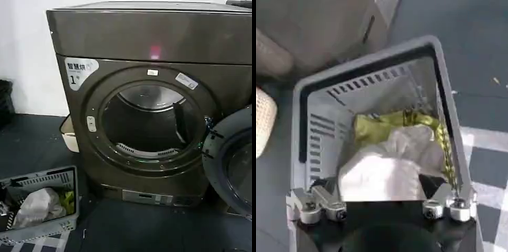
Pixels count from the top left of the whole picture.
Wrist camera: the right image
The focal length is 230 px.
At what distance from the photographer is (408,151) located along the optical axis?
1.380 feet

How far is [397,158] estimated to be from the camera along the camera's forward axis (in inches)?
15.77

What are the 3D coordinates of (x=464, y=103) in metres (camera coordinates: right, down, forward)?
(0.168, -0.045, 0.473)

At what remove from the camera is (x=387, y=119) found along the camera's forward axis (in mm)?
495

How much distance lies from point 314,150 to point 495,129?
344 millimetres

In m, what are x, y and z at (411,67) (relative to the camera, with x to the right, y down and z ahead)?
(0.046, -0.091, 0.358)

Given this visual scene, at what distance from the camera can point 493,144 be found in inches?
17.00

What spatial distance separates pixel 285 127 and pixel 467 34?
54.3 centimetres

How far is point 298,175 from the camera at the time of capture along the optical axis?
383mm

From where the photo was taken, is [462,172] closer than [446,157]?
Yes

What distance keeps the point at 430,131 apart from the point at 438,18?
29.5 cm

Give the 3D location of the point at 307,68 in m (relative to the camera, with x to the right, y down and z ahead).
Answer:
(-0.145, -0.112, 0.430)

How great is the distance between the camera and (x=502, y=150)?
42.2 centimetres

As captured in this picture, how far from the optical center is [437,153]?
41.6cm

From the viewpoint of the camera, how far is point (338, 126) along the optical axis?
1.583ft

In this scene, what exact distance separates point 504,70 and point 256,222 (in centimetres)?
72.6

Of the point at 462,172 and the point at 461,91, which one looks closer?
the point at 462,172

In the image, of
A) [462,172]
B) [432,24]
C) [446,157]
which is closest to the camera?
[462,172]

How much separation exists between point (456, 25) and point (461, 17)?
21 mm

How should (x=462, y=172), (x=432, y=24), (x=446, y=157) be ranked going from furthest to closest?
(x=432, y=24) > (x=446, y=157) > (x=462, y=172)

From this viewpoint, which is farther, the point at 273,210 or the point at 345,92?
the point at 273,210

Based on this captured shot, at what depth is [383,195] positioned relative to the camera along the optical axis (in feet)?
1.285

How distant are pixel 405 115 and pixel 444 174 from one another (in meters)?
0.144
